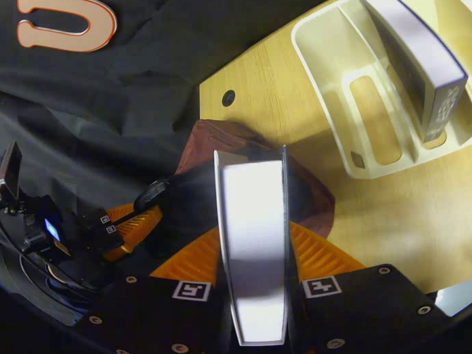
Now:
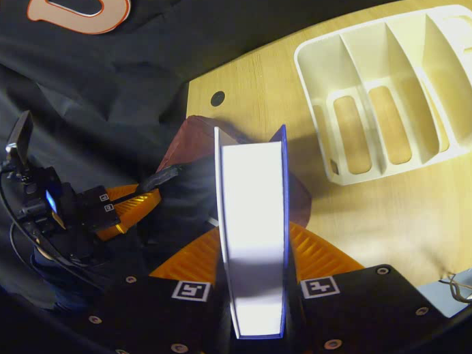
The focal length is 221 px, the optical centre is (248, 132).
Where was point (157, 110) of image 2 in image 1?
[171, 118]
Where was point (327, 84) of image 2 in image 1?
[339, 66]
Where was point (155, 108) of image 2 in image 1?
[168, 117]
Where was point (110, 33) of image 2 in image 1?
[106, 48]
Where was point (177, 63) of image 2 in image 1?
[181, 67]
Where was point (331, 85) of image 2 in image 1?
[344, 66]
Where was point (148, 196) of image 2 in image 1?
[149, 214]
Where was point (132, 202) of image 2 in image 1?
[134, 221]
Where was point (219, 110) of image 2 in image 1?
[231, 110]
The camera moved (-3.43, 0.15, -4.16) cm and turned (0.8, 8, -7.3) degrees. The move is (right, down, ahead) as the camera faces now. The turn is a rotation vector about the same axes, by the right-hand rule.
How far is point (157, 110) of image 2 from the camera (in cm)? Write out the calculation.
In image 1: (171, 118)
Lens distortion: too large to triangulate
Depth ≈ 73.3 cm
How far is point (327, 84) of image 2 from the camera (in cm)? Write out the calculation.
In image 1: (339, 66)
Lens distortion: too large to triangulate
Depth ≈ 42.4 cm
